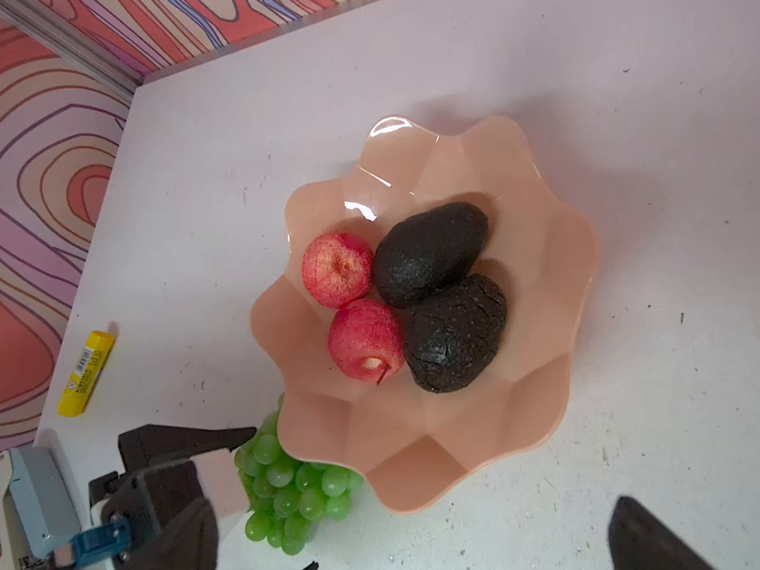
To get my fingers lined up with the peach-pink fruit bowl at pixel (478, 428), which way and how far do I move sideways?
right 4.9 centimeters
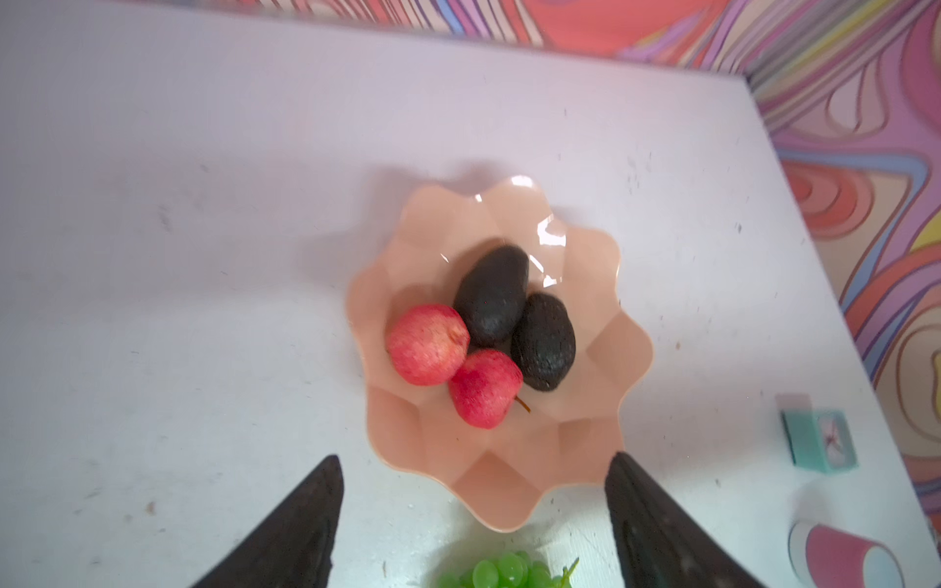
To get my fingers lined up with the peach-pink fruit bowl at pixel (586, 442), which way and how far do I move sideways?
right 9.5 centimeters
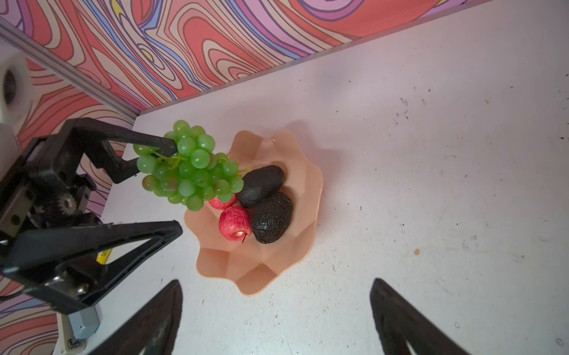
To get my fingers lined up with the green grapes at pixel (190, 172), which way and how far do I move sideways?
left 8.6 centimeters
